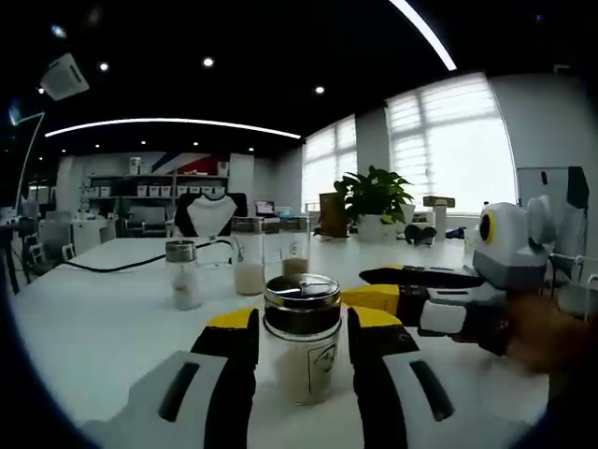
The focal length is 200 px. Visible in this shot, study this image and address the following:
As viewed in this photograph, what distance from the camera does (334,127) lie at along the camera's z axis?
350.7 centimetres

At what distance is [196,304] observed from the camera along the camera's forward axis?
0.221 metres

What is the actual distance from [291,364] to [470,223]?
2.317 m

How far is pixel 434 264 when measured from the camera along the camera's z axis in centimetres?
43.8

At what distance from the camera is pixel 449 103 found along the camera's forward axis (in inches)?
62.94

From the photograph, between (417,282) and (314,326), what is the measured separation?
0.415ft

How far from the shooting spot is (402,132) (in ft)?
7.506

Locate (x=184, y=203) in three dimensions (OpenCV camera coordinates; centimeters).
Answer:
(-74.8, -11.7, 105.0)

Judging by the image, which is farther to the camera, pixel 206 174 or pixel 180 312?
pixel 206 174

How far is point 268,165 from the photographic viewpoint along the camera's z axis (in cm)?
547.5

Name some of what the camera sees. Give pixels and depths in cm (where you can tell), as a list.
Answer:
- potted plant (374,199): 86.9 cm
- small shaker (184,274): 21.0 cm
- white table (93,327)
- seasoning bottle (302,348): 8.6 cm
- black cable (108,270)

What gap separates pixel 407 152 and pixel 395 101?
34.01 inches

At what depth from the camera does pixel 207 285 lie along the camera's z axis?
308 millimetres

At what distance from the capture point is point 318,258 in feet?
1.876

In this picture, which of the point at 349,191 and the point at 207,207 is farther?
the point at 207,207

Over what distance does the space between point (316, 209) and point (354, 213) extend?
10.303 feet

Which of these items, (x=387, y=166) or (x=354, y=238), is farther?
(x=387, y=166)

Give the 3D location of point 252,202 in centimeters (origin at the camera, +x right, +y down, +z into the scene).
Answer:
(-141.1, -53.1, 513.2)
